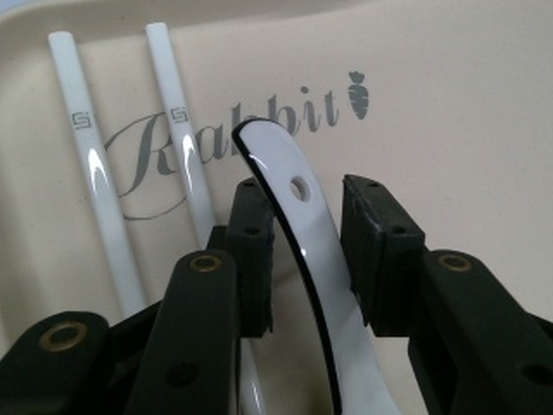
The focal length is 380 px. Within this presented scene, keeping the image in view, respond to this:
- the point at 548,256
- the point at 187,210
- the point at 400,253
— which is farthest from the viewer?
the point at 548,256

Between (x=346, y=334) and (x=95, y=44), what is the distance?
0.375 feet

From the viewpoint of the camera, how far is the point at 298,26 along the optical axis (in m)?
0.143

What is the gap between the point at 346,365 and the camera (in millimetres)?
83

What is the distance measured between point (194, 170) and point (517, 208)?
12.6cm

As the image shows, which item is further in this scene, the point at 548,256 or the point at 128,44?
the point at 548,256

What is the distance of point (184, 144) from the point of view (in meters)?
0.118

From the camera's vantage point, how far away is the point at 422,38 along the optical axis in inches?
6.20

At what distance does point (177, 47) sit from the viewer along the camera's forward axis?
0.418 ft

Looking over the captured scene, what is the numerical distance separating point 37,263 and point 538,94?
0.206 metres

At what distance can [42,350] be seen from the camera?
5.3cm

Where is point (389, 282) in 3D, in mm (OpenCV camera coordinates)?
(23, 15, 74)

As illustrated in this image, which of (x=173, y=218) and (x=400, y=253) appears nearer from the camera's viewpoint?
(x=400, y=253)

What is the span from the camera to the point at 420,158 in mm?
141

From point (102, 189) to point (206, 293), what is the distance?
0.062 meters

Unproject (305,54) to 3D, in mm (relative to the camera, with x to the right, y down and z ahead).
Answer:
(11, -57, 140)

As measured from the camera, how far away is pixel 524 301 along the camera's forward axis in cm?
13.7
